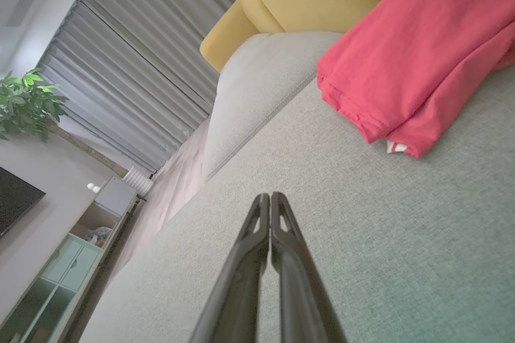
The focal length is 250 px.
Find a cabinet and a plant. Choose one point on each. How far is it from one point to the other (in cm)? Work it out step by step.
Cabinet: at (75, 262), depth ≈ 200.7 cm
Plant: at (24, 104), depth ≈ 255.7 cm
Difference across the image ≈ 180.5 cm
Depth difference = 255.7 - 200.7 = 55.0 cm
Distance = √(difference across the image² + depth difference²) = √(180.5² + 55.0²) = 188.7 cm
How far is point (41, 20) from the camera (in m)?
2.88
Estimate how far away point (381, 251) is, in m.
0.15
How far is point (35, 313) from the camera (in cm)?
175.1
